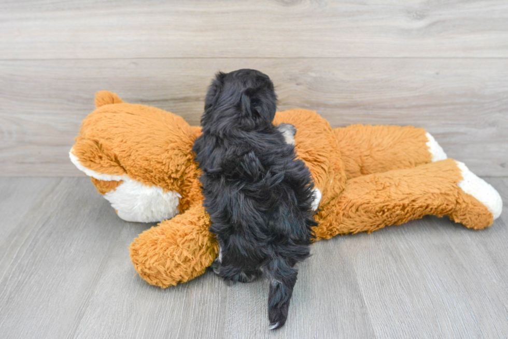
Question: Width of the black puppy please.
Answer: 135 mm

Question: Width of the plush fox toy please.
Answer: 252 mm

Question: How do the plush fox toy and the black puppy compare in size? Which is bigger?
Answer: the plush fox toy

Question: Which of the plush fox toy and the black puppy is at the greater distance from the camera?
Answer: the plush fox toy

